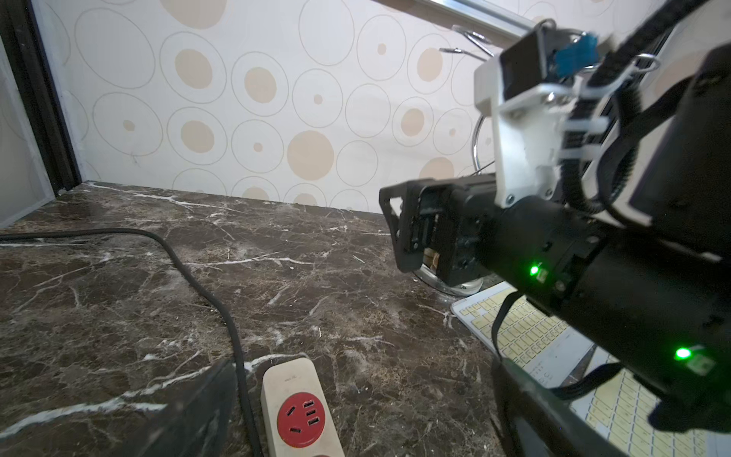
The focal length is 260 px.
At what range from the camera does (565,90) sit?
0.462ft

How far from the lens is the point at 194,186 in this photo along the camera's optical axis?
0.548 metres

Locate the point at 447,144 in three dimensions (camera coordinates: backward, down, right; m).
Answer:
(-0.655, -0.201, 0.219)

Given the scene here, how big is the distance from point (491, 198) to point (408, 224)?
0.180 ft

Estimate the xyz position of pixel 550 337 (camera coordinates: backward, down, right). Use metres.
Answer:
(-0.388, 0.155, 0.285)

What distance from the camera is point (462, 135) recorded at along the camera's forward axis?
0.653 meters

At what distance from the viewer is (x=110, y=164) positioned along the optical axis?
493 mm

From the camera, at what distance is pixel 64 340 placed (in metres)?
0.236

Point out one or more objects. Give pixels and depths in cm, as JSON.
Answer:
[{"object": "power strip", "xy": [301, 411], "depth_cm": 20.3}]

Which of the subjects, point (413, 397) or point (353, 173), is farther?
point (353, 173)

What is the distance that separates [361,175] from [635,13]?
73.3 cm

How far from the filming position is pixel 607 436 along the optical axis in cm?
27.4

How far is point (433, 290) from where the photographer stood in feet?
1.399

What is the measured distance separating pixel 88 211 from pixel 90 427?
34.2cm

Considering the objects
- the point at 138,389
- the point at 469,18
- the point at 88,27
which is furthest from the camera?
the point at 469,18

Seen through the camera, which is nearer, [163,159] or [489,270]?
[489,270]

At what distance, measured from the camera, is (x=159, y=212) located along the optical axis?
43.4cm

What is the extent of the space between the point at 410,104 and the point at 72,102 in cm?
63.0
